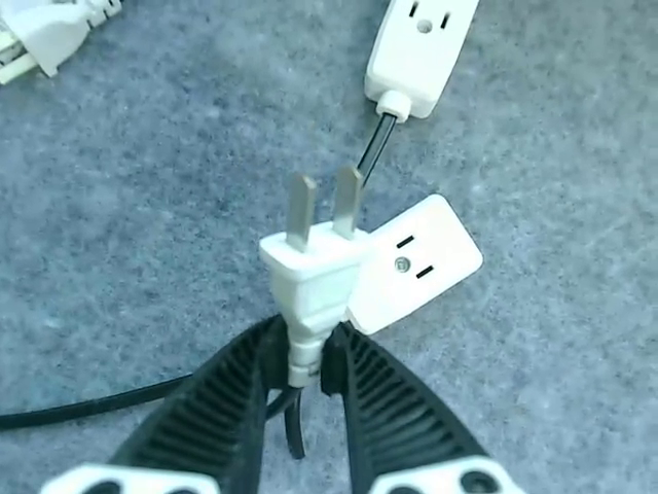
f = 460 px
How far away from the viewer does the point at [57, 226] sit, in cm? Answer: Approximately 16.6 centimetres
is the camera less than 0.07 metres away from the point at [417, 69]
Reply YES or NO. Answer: NO
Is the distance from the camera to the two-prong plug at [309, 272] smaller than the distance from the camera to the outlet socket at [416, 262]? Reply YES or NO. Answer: YES
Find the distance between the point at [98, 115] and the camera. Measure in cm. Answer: Approximately 17.1 centimetres
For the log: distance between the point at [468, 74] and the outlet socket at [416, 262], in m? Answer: Approximately 0.081 metres
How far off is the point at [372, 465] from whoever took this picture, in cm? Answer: Approximately 8.1 centimetres
